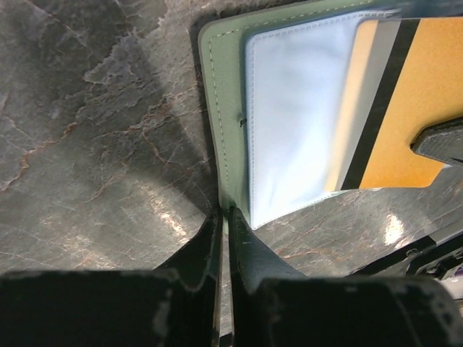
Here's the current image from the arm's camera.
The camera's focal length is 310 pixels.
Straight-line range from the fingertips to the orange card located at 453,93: 10.4cm.
